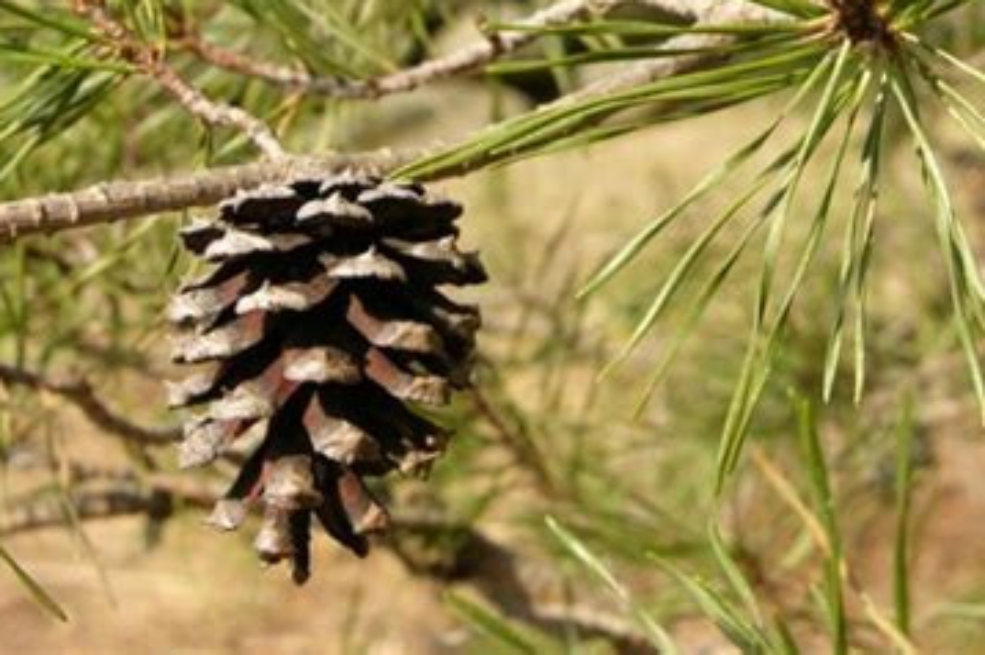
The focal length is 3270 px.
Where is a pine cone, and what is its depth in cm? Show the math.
Location: (323, 350)
Edges: (276, 562), (359, 180)
Size in pixels = √((359 − 276)² + (562 − 180)²) = 391 px
Physical size ≈ 5.7 cm
Distance from the camera = focal length × physical size ÷ size in pixels = 3270 × 5.7 ÷ 391 = 47.7 cm
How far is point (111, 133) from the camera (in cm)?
70.7
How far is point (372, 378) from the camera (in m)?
0.478
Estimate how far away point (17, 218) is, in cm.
46.8
